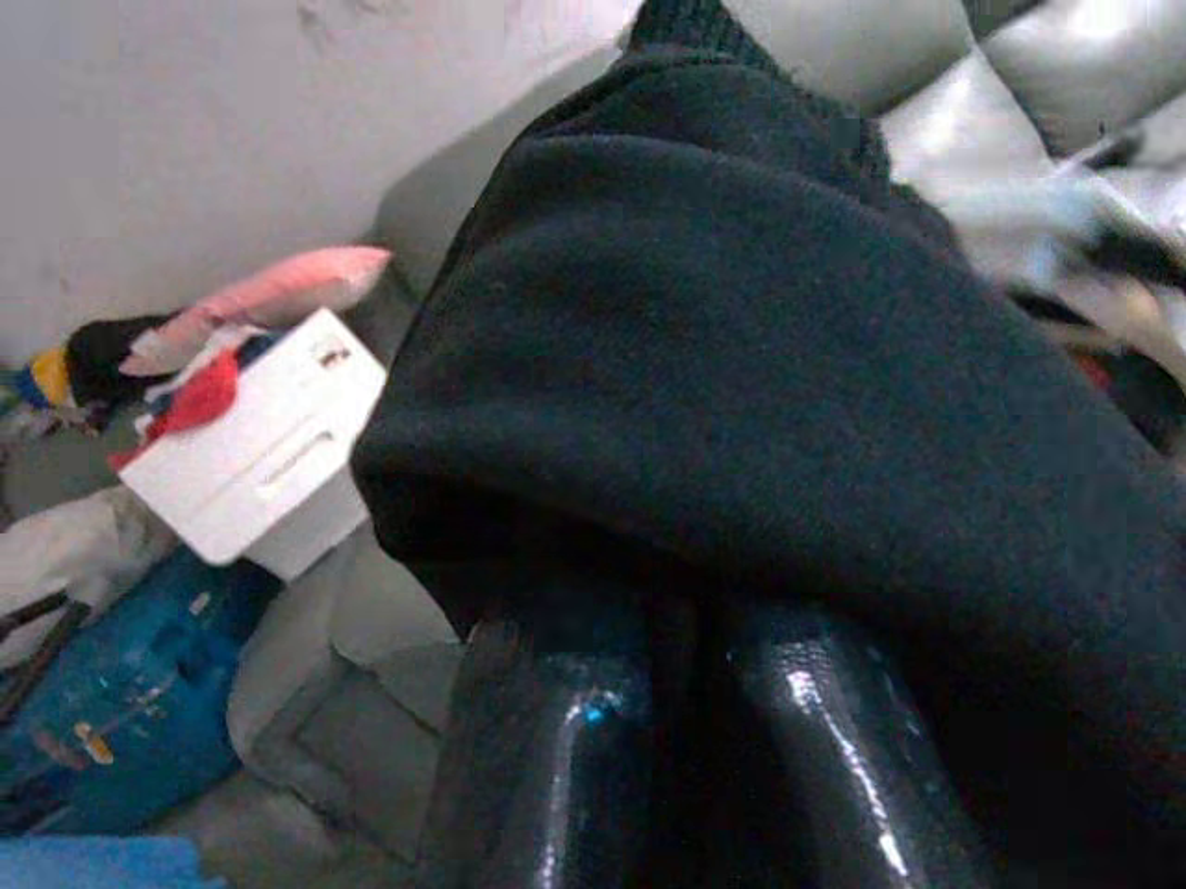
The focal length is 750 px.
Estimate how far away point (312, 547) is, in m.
1.074
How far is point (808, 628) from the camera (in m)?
0.058
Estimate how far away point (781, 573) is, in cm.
6.1
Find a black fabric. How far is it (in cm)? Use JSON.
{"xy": [697, 343], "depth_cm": 6.6}
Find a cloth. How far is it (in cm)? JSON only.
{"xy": [282, 295], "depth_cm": 109.7}
